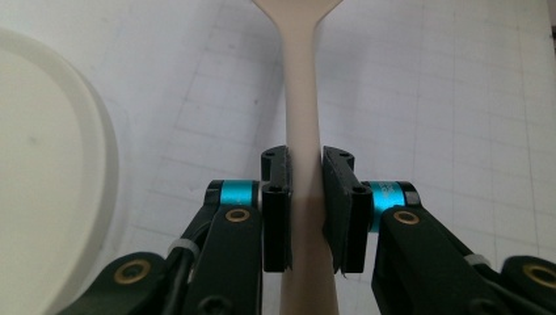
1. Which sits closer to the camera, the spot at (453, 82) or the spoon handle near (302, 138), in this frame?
spoon handle near (302, 138)
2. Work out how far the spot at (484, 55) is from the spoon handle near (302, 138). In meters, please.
0.188
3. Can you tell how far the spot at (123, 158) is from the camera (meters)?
0.161
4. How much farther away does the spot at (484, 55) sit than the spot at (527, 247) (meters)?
0.046
